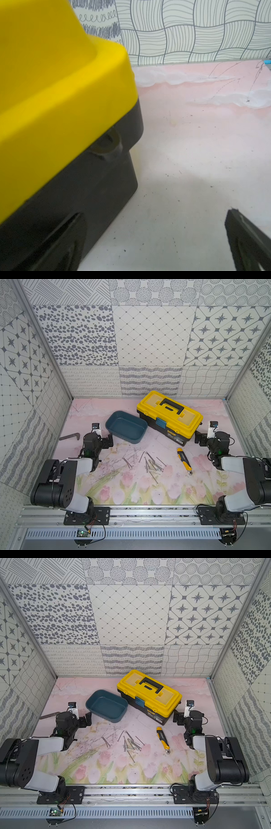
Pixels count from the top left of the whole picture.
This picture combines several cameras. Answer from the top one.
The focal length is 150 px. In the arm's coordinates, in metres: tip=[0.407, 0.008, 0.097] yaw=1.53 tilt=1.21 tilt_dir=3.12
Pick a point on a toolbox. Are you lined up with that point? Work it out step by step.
Toolbox: at (33, 94)
Spot straight below the gripper: (159, 244)
Offset right in the image ≈ -0.041 m
Offset up in the image ≈ 0.018 m
Image right, in the arm's axes = (cos(yaw), sin(yaw)) = (cos(1.53), sin(1.53)) = (0.041, 0.999)
Image up, in the arm's axes = (-sin(yaw), cos(yaw)) = (-0.999, 0.041)
Move = offset right × image right + offset up × image up = -0.041 × (0.041, 0.999) + 0.018 × (-0.999, 0.041) = (-0.020, -0.040) m
New position = tip + move = (0.407, 0.008) + (-0.020, -0.040) = (0.387, -0.032) m
Length of the move = √((-0.020)² + (-0.040)²) = 0.045 m
Lined up (within 0.02 m)? 0.045 ≥ 0.02, so no
